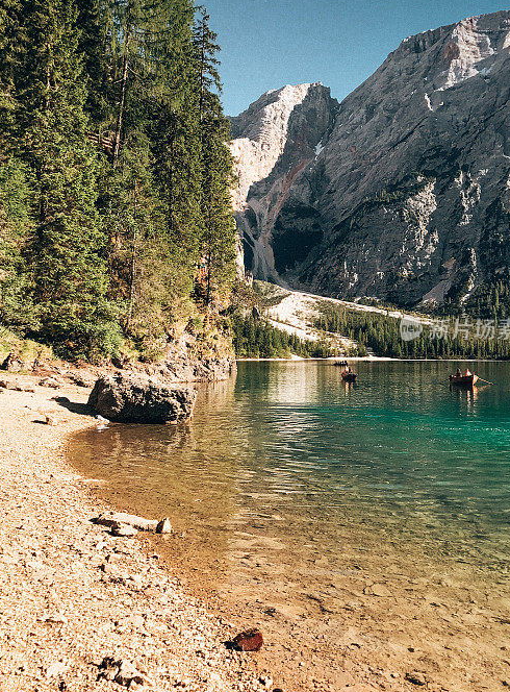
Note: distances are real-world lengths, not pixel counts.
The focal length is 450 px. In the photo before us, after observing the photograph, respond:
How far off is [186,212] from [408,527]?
164ft

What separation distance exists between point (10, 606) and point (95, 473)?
9.06 metres

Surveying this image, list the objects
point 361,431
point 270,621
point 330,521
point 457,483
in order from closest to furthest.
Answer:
1. point 270,621
2. point 330,521
3. point 457,483
4. point 361,431

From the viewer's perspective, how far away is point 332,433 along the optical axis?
92.4 feet

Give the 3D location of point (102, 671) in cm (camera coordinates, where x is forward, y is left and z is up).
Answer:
(574, 186, -399)

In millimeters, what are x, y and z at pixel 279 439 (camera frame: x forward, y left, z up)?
(25149, -1387, -5159)

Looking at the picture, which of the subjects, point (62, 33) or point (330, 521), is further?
point (62, 33)

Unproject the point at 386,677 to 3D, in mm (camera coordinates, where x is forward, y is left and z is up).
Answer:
(6438, -1862, -4659)

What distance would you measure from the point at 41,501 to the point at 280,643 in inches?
299

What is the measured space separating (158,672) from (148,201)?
43.3 m

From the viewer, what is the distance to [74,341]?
1417 inches

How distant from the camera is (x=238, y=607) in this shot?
808 centimetres

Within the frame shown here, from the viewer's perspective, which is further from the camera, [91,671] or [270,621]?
[270,621]

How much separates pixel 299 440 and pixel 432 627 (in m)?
17.5

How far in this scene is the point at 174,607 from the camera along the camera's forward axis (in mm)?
7842

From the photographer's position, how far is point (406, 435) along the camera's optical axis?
28.2 meters

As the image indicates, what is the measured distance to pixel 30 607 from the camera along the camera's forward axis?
693 cm

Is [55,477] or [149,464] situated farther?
[149,464]

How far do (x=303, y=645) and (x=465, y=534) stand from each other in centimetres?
706

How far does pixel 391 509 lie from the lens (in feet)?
45.3

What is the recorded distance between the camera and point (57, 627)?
654 centimetres

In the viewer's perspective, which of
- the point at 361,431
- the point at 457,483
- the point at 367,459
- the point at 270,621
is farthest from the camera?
the point at 361,431

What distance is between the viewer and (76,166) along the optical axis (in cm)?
3659
